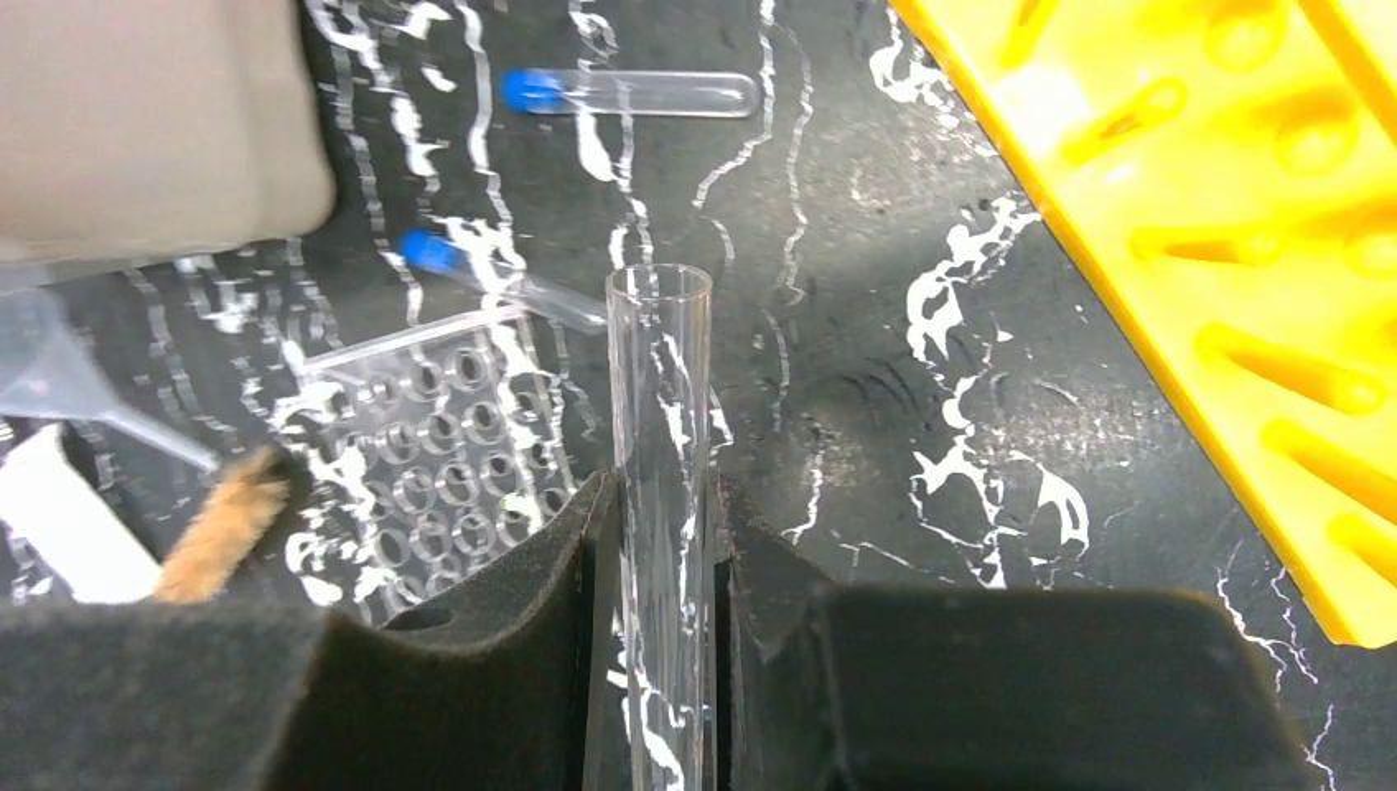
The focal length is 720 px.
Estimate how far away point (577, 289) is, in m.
0.256
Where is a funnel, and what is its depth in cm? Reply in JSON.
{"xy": [55, 386], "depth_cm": 33.6}
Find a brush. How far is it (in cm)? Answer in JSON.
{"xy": [244, 503], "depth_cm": 30.0}
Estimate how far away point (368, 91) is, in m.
0.262
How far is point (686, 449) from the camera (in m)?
0.142
